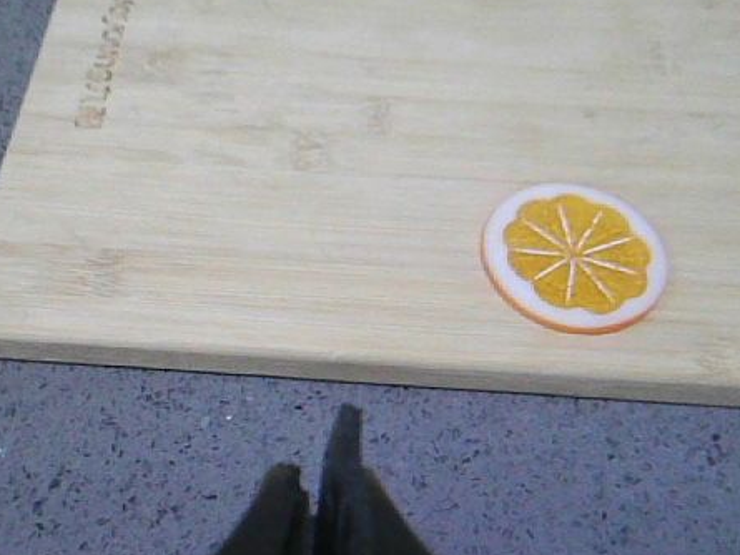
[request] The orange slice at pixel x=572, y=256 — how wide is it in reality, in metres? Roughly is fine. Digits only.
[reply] 0.06
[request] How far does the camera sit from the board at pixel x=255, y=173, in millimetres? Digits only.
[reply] 282
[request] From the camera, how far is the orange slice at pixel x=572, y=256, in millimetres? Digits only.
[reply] 261
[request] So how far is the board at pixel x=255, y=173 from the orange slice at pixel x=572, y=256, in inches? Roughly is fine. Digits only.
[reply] 4
